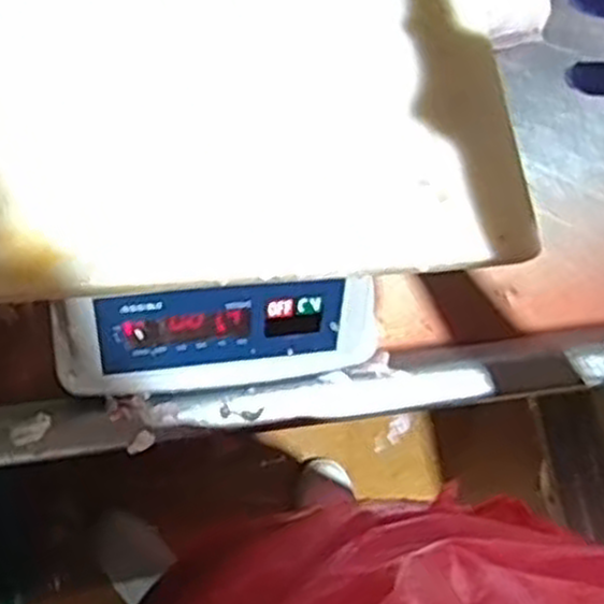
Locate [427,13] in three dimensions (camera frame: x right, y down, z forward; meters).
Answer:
(0.076, -0.181, 0.526)

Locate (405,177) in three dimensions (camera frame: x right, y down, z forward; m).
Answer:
(0.058, -0.074, 0.502)

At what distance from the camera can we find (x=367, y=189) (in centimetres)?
50.1

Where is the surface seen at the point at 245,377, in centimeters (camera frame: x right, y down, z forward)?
(-4.4, 5.4, 61.8)

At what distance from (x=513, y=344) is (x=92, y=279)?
14.07 inches

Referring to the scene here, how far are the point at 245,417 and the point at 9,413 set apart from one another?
0.569ft

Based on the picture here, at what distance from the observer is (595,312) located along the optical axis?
70.3 cm

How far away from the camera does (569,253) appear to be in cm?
71.9

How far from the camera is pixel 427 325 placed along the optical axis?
2.233ft

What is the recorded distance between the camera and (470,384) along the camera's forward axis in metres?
0.66

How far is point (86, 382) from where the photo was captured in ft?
1.88

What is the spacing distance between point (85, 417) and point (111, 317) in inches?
3.98

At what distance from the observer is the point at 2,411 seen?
1.935 ft

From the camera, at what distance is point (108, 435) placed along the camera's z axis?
59.6cm

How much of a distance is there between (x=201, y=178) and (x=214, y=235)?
40 mm

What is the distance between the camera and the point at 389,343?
2.192 ft

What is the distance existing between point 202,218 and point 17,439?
0.728ft
